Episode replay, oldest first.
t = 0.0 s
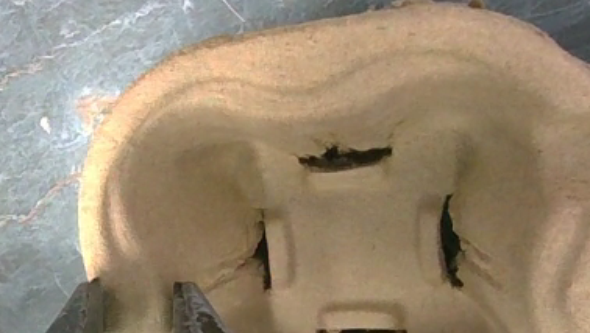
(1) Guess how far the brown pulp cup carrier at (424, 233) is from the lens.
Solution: Approximately 171 mm
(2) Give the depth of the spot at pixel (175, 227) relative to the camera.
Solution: Approximately 150 mm
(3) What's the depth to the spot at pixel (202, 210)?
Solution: Approximately 158 mm
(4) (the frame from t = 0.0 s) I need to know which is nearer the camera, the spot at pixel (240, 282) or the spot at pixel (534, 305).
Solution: The spot at pixel (534, 305)
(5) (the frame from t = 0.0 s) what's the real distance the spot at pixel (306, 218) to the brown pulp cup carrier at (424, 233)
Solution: Approximately 28 mm
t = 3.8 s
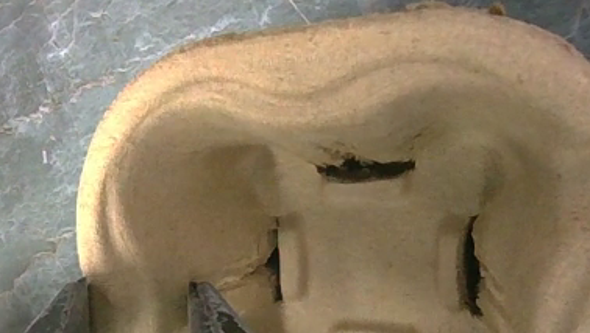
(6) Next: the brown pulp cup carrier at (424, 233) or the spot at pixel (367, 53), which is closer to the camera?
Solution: The spot at pixel (367, 53)
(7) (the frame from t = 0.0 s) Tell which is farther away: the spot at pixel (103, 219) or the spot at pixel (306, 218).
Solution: The spot at pixel (306, 218)
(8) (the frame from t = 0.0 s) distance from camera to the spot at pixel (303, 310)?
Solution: Approximately 173 mm
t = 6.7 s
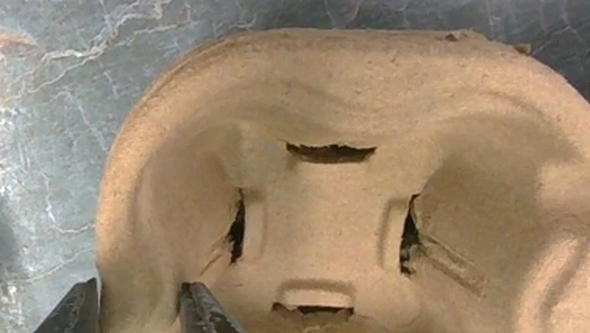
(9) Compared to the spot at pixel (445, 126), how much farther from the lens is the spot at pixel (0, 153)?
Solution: Approximately 49 mm
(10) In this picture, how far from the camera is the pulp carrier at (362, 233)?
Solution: Approximately 189 mm
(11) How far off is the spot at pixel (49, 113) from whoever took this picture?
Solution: Approximately 202 mm
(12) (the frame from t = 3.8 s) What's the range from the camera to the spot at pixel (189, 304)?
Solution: Approximately 129 mm
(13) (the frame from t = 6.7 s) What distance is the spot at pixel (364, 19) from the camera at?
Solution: Approximately 205 mm
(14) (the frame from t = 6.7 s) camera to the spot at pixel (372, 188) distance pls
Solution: Approximately 186 mm
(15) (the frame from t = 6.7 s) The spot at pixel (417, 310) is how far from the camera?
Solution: Approximately 193 mm
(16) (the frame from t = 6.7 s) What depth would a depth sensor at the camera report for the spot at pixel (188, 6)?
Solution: Approximately 198 mm
